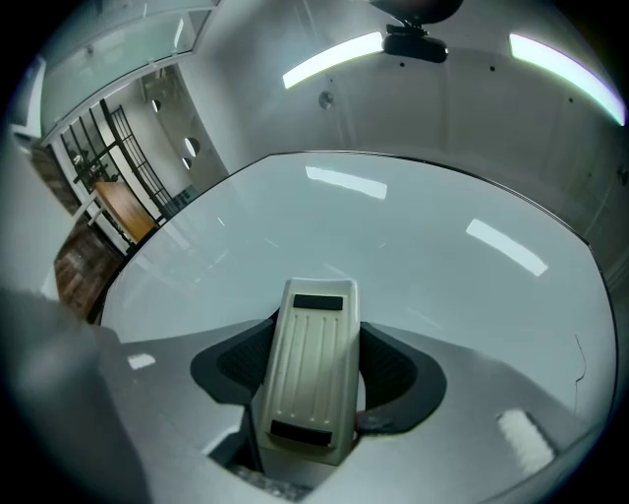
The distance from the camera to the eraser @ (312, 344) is 7.4 cm.
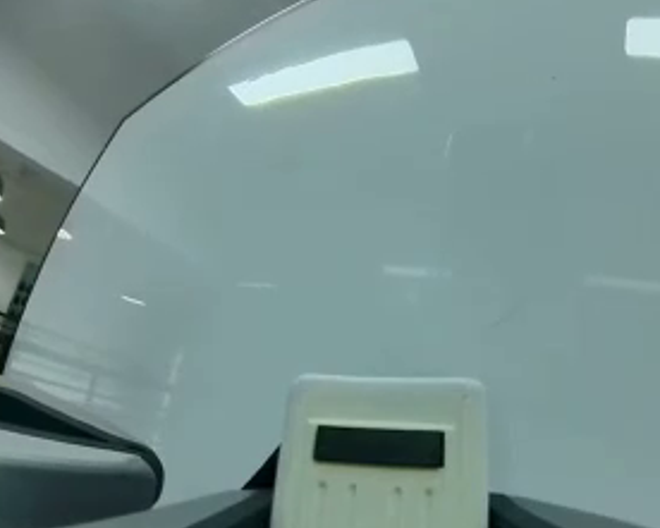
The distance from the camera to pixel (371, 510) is 6.9 cm.
